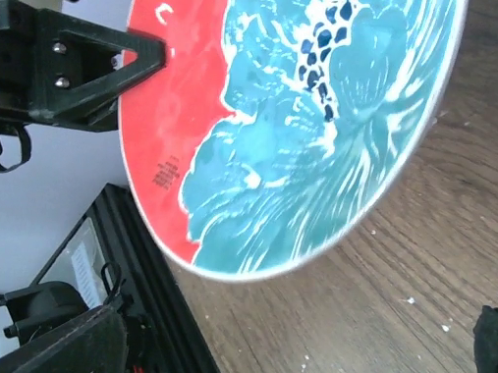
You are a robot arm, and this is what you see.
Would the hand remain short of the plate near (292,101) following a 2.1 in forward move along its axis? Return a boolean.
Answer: true
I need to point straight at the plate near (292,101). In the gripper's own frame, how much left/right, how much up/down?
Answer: left by 0.1 in, up by 1.5 in
